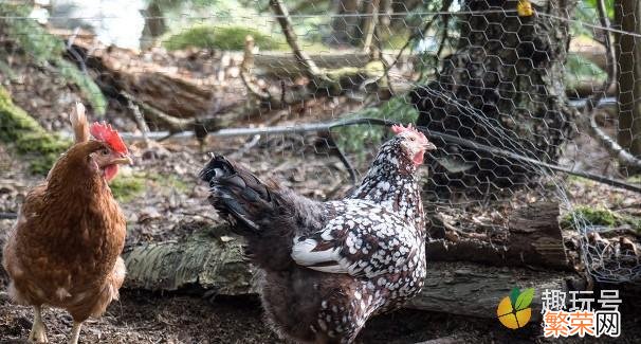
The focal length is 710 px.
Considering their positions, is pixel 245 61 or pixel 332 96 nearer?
pixel 332 96

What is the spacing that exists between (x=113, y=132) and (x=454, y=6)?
2434 mm

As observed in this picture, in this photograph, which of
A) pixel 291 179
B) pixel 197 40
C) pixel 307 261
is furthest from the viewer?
pixel 197 40

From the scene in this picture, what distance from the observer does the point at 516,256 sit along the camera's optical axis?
12.0 ft

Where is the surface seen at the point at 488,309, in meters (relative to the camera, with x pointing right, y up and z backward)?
(0.84, -0.69, -3.53)

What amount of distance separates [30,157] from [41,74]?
1.65 m

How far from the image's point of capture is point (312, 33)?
5195 millimetres

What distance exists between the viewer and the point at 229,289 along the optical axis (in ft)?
12.6

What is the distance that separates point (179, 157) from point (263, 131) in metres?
1.57

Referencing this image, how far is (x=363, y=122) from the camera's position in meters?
4.25

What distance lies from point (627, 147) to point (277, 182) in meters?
2.62

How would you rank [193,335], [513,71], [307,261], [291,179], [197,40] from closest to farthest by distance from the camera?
1. [307,261]
2. [193,335]
3. [513,71]
4. [291,179]
5. [197,40]

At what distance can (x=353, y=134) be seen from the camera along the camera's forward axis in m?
5.17

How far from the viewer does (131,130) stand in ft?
21.3

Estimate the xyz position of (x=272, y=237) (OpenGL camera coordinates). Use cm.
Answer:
(-21, -28, -303)

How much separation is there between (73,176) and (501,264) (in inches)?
85.6

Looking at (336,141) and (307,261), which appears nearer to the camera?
(307,261)

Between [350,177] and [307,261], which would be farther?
[350,177]

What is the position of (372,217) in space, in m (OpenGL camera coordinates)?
(0.24, -0.21, -3.23)

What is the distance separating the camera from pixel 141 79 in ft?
21.6

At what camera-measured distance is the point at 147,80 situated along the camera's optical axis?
6.60 metres

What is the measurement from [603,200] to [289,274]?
2.50 meters

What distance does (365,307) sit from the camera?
3.10m
